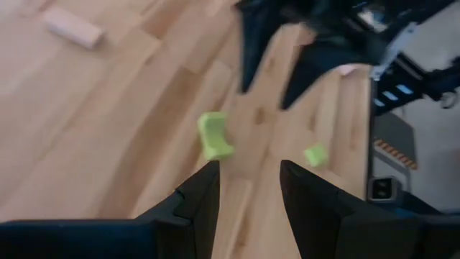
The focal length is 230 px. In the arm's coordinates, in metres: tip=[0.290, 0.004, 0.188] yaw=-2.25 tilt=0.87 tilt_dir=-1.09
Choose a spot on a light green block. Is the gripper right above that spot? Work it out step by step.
Light green block: at (218, 150)
Going straight down, the gripper lands at: (168, 211)
Error right in the image ~ 0.060 m
Error up in the image ~ 0.085 m
Image right, in the arm's axes = (cos(yaw), sin(yaw)) = (cos(-2.25), sin(-2.25)) = (-0.628, -0.778)
Image up, in the arm's axes = (-sin(yaw), cos(yaw)) = (0.778, -0.628)
Move = error right * image right + error up * image up = 0.060 * (-0.628, -0.778) + 0.085 * (0.778, -0.628) = (0.028, -0.100) m
Goal = tip + move = (0.290, 0.004) + (0.028, -0.100) = (0.318, -0.096) m
Length of the move = sqrt(0.028**2 + (-0.100)**2) = 0.104 m
Lined up (within 0.02 m)? 0.104 >= 0.02, so no
